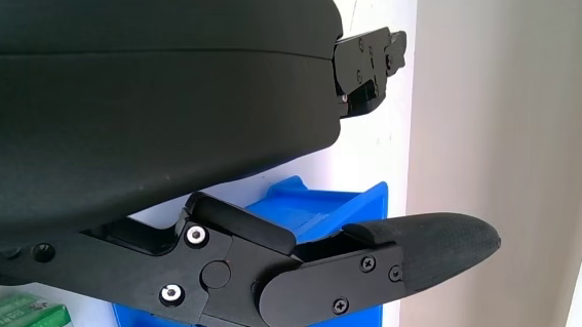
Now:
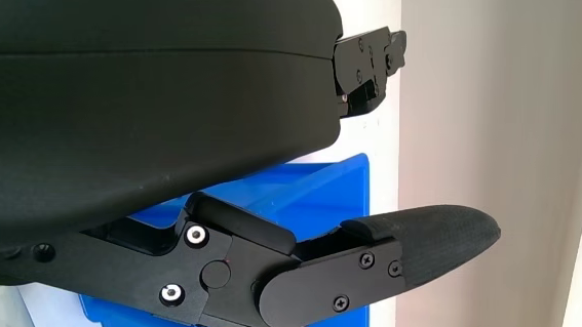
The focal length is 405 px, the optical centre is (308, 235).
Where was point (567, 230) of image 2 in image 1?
[569, 246]
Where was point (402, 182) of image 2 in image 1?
[409, 195]
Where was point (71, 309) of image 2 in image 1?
out of view
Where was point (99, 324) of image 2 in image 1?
out of view
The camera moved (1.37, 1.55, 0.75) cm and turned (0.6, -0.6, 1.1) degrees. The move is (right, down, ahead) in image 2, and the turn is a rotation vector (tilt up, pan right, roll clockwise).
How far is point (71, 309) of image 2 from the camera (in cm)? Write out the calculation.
Match in image 1: out of view, so can't triangulate
Estimated depth ≈ 15.2 cm
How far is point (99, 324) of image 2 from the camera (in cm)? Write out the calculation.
Match in image 1: out of view, so can't triangulate
Estimated depth ≈ 16.4 cm
